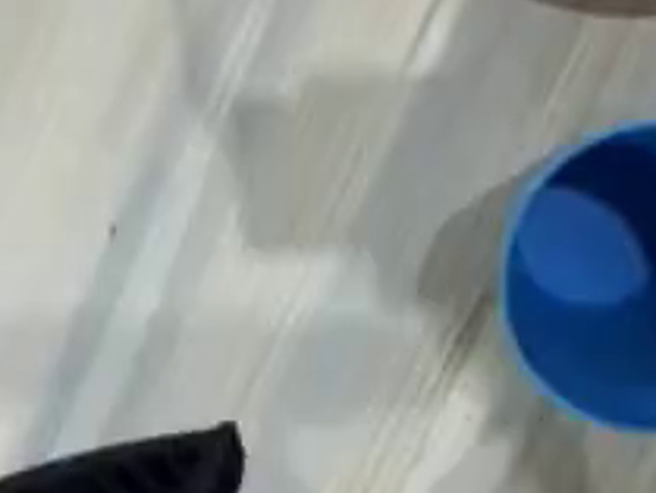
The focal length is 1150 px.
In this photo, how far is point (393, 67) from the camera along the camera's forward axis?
0.359 metres

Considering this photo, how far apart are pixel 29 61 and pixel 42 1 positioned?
0.018m

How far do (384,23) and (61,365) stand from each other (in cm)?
14.9

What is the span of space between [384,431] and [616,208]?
10.5cm

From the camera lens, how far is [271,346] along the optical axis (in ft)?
1.228

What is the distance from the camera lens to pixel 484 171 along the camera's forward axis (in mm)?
362

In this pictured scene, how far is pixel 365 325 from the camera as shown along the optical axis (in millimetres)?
371

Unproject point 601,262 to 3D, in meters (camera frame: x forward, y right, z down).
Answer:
(0.360, 0.087, 0.005)

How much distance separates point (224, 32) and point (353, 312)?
0.094 metres

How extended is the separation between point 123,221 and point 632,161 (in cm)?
15.8

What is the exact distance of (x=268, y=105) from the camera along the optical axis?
363mm

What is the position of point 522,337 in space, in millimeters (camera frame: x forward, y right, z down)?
(300, 52, 24)

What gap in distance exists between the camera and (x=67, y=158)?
0.370 metres

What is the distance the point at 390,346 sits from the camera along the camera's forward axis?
1.220 feet

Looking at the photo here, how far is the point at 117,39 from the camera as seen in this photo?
364 mm

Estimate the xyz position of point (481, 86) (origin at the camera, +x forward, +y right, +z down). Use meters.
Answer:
(0.358, 0.048, -0.049)

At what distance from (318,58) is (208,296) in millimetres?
82

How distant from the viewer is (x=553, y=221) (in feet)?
1.179
